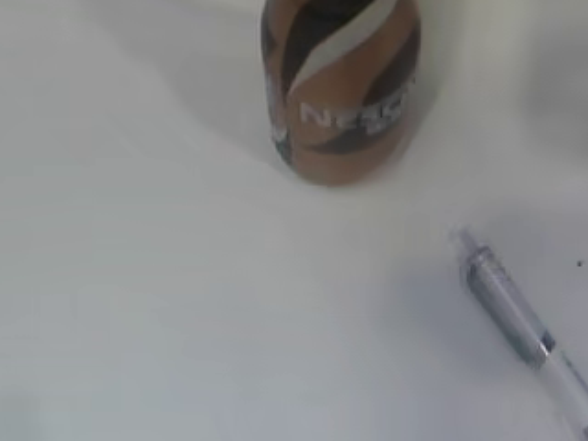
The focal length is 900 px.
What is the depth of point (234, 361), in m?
0.36
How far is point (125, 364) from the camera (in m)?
0.36
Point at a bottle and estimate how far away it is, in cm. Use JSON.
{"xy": [340, 19], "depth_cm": 28.0}
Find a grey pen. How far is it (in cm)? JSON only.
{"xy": [484, 272], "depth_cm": 36.3}
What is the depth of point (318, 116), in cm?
32.2
